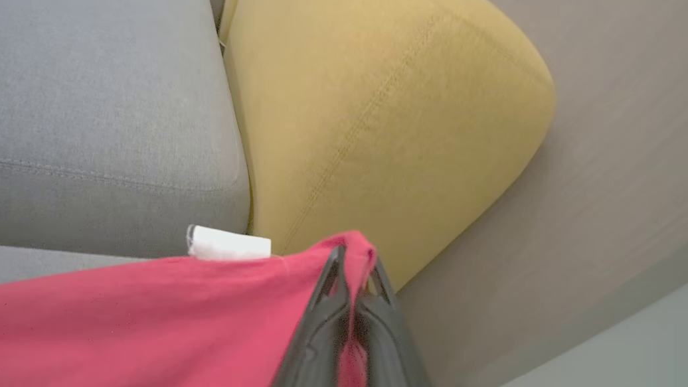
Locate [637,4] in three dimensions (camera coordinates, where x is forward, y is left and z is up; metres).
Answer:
(0.414, -0.371, 0.240)

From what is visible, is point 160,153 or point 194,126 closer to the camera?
point 160,153

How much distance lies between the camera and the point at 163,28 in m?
0.660

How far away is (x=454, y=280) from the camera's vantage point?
1.855 feet

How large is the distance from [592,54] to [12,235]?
29.06 inches

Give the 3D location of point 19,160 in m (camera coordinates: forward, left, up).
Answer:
(0.330, 0.330, 0.034)

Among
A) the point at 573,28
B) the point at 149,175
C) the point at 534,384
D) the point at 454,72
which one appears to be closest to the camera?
the point at 454,72

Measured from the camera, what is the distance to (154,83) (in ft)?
1.665

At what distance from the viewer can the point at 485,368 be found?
50.1 centimetres

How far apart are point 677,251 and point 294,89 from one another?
1.695 ft

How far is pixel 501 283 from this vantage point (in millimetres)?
496

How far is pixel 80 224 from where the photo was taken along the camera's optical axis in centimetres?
36.6

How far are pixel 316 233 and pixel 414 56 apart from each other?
0.249 m

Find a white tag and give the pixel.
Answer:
(229, 242)

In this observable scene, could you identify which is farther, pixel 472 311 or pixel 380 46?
pixel 472 311

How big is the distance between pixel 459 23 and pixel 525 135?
0.175 metres

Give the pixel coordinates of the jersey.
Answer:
(123, 348)

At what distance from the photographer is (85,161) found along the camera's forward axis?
1.192 feet

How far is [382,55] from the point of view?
350mm
